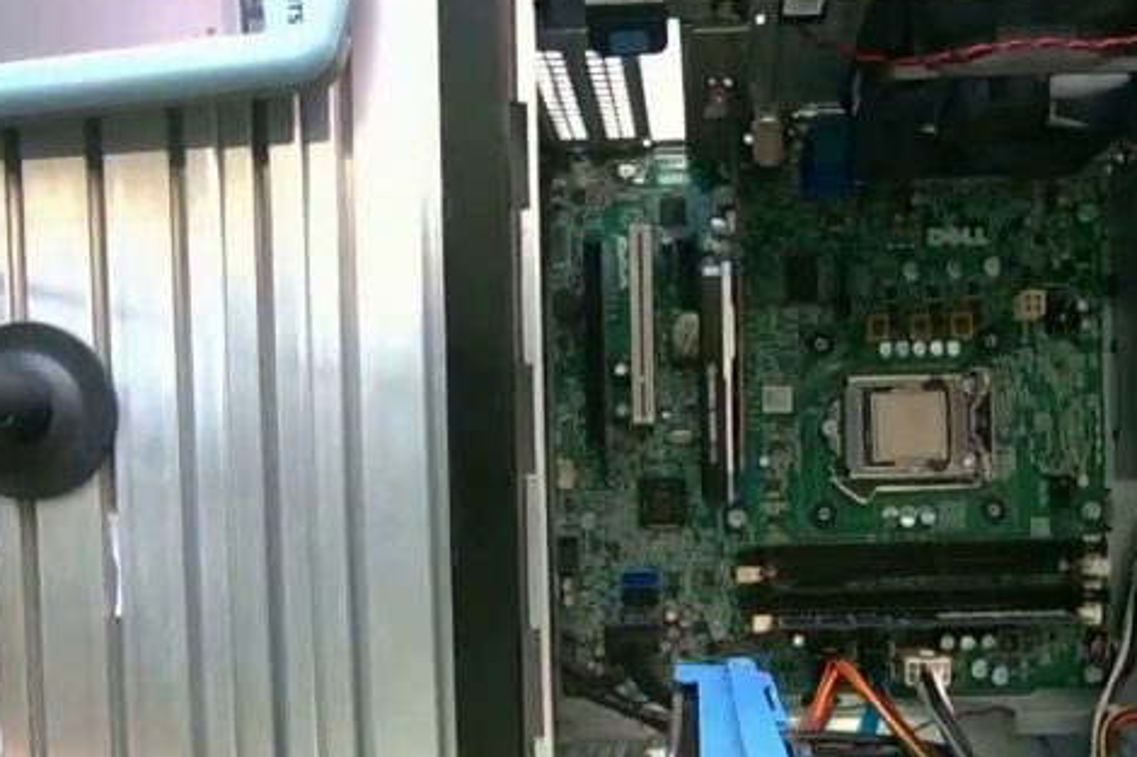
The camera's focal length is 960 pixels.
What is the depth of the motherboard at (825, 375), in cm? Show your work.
Real span ≈ 20.3 cm
Edge pixels: (817, 659), (830, 198)
Apparent span = sqrt((830 - 817)^2 + (659 - 198)^2) = 461 px
Distance from the camera = focal length * real span / apparent span = 960 * 20.3 / 461 = 42.3 cm
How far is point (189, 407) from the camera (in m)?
0.448
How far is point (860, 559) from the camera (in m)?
0.417
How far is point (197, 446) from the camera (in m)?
0.448
